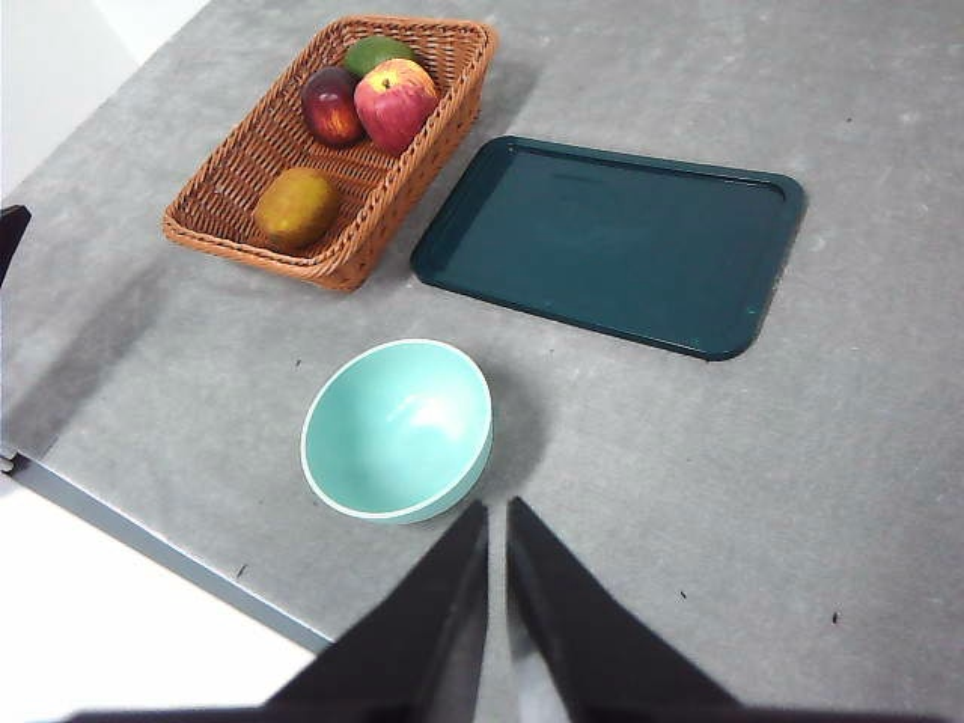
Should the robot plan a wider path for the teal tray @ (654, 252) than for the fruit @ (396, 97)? yes
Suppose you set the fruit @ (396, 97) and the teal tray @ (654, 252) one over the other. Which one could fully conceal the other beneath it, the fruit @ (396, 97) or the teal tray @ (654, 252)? the teal tray
